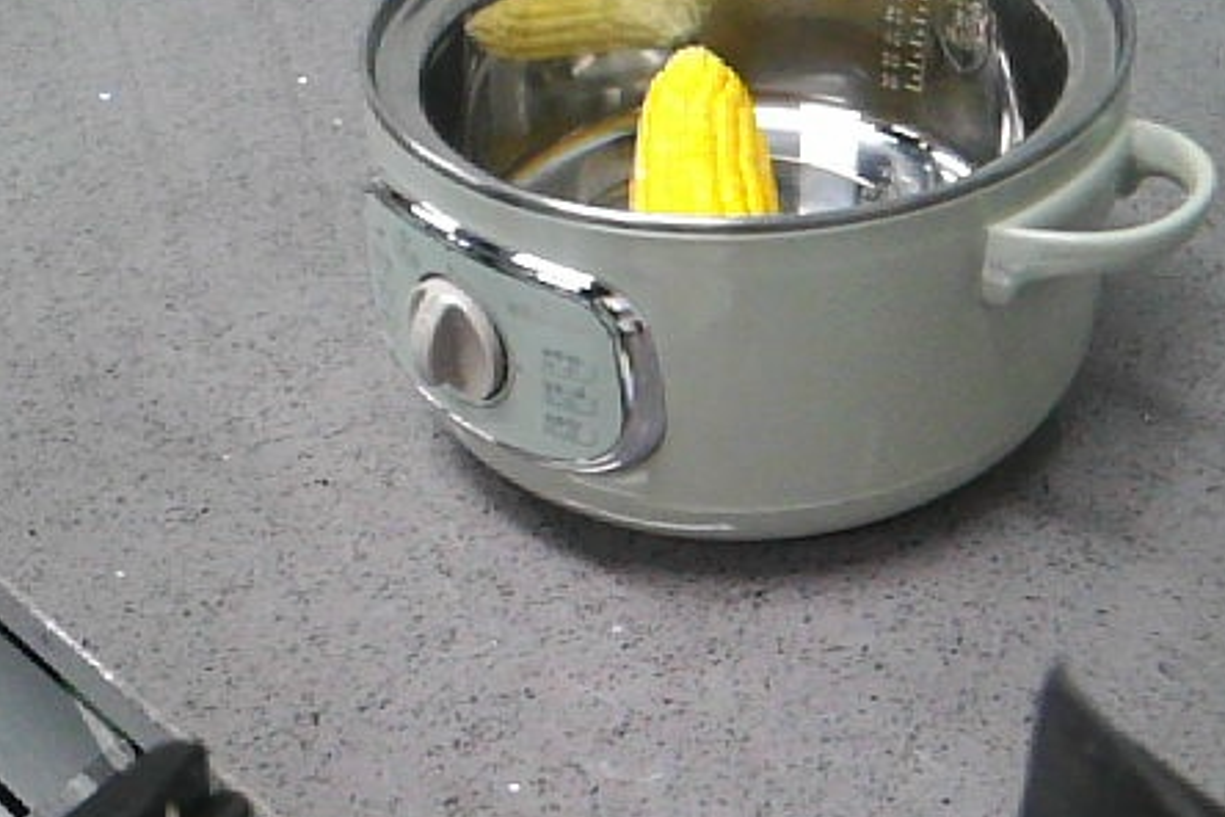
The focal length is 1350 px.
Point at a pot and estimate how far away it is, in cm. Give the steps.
Location: (829, 379)
Edge pixels: (372, 267), (1178, 132)
Size in the image = √((1178 − 372)² + (267 − 132)²) = 817 px
Physical size ≈ 24.1 cm
Depth = focal length × physical size / size in the image = 1350 × 24.1 / 817 = 39.8 cm
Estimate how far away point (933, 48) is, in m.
0.490
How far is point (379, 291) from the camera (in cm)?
44.6
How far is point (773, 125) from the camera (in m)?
0.528
